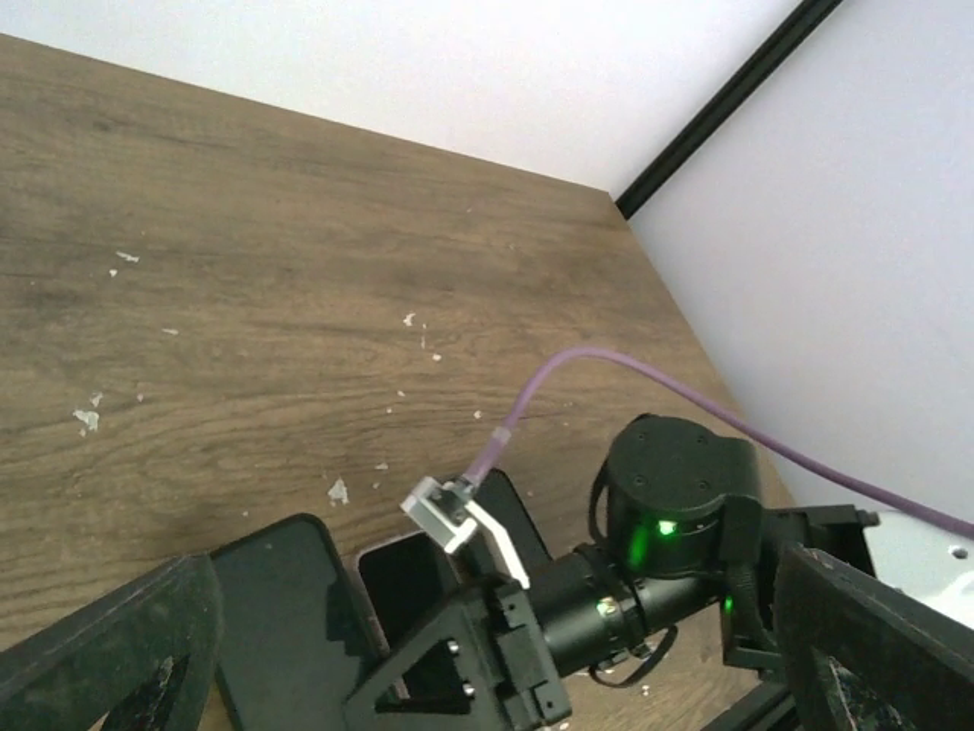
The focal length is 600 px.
> The phone at (x=299, y=646): how far above or below the gripper axis, as the wrist camera sees it?
A) up 18.8 centimetres B) down 18.8 centimetres
B
> For this image, determine the depth of the phone at (x=299, y=646).
A) 30.7 centimetres B) 19.2 centimetres
A
> Which way is the phone at (x=299, y=646) from the fingertips, left or right, and how far?
A) left 10.2 centimetres B) right 10.2 centimetres
A
